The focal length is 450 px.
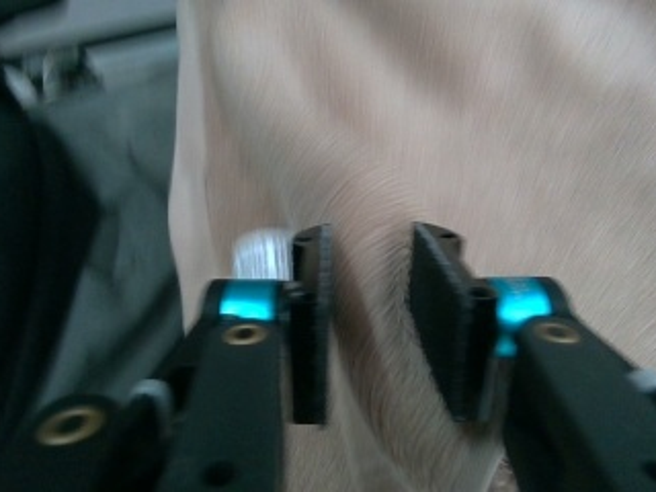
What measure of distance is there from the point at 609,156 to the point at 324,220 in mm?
130

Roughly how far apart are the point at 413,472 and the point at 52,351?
0.229m

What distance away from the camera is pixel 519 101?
18.6cm

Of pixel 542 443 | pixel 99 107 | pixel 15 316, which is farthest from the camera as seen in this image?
pixel 99 107

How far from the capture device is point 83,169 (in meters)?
0.317

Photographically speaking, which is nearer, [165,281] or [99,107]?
[165,281]

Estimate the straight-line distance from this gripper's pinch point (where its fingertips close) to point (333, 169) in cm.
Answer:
4.2

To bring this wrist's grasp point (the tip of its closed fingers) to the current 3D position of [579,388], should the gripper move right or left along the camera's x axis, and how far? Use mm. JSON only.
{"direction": "right", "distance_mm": 26}

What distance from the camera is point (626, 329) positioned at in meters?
0.157

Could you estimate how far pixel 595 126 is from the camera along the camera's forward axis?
18.5 centimetres

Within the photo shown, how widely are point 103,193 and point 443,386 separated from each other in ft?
0.975

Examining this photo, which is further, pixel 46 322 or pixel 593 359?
pixel 46 322

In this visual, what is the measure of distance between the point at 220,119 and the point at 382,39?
0.076 m

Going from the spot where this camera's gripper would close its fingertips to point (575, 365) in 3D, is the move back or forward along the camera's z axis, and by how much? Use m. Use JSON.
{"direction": "back", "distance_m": 0.048}

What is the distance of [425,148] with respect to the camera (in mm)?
172

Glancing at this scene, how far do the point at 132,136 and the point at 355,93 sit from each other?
0.787 feet

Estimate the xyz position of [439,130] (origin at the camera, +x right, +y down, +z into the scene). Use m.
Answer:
(0.044, -0.046, 0.177)

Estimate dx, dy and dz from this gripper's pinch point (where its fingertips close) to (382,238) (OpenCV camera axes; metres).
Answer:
(0.007, -0.010, 0.009)

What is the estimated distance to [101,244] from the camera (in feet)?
0.951

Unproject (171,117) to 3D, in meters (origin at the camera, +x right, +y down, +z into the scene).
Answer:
(-0.126, -0.103, 0.356)

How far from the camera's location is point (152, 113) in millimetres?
360

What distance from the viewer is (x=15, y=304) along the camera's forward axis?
0.767 feet

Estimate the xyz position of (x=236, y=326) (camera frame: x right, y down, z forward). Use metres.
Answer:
(-0.015, 0.013, 0.074)

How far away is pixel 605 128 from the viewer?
18.5 centimetres

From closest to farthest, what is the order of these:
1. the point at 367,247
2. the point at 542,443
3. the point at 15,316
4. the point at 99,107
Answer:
the point at 542,443 → the point at 367,247 → the point at 15,316 → the point at 99,107

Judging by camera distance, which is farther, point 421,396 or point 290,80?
point 290,80

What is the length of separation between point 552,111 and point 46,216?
279 millimetres
